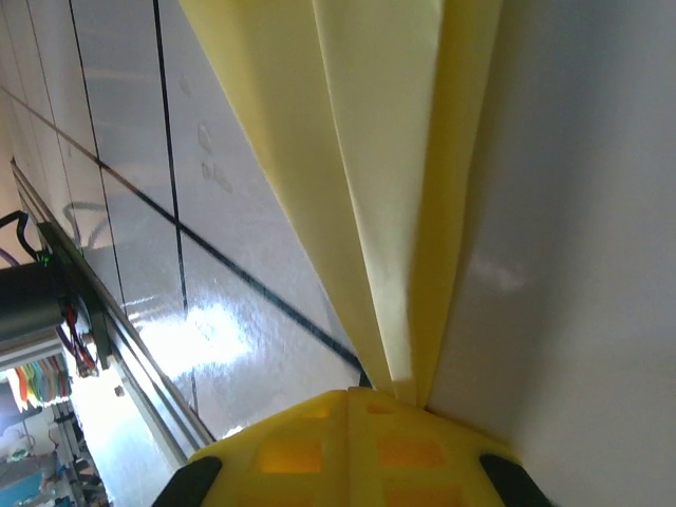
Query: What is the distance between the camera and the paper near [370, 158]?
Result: Its depth is about 7.5 centimeters.
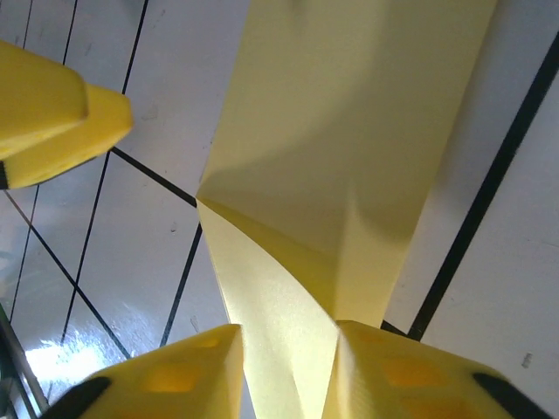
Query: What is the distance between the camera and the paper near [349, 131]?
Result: Its depth is about 11.5 centimeters.
